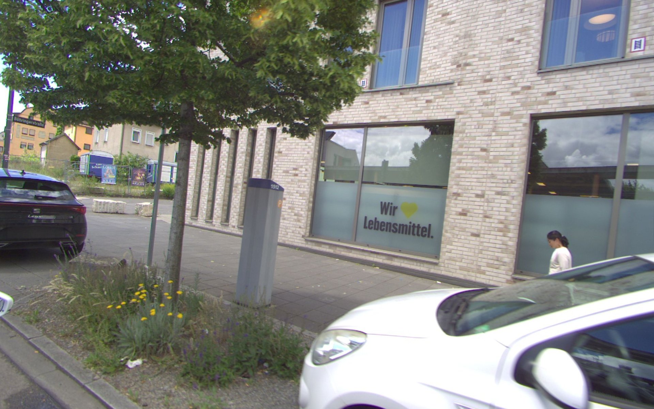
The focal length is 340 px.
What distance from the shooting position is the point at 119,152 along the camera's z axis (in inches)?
1478

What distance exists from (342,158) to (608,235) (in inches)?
250

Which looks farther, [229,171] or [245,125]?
[229,171]

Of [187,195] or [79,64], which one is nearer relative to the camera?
[79,64]

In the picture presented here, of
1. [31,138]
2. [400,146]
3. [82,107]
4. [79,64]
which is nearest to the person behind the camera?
[79,64]

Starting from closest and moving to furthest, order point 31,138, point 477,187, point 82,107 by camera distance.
point 82,107
point 477,187
point 31,138

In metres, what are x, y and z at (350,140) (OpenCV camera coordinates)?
(0.65, -2.07, 9.86)

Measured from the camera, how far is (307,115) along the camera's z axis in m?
3.38

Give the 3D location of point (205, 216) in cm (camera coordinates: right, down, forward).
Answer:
(-457, 11, 1251)

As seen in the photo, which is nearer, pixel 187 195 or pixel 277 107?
pixel 277 107

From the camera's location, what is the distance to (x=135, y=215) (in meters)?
14.9

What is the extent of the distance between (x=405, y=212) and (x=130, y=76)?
22.4ft

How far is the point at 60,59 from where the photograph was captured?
9.23ft

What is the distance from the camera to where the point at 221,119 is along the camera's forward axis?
5.22 meters

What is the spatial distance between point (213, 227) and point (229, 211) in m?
0.83

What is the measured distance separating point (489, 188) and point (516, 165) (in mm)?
684

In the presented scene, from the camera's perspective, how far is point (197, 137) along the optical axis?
3922 mm

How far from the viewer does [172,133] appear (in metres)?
3.48

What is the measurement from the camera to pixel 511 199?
704cm

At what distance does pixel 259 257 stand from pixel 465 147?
5.51m

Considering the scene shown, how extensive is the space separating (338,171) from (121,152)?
3633 cm

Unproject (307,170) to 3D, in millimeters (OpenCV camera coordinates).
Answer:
(-627, -1232, 10002)

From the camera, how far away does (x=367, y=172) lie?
31.3 feet
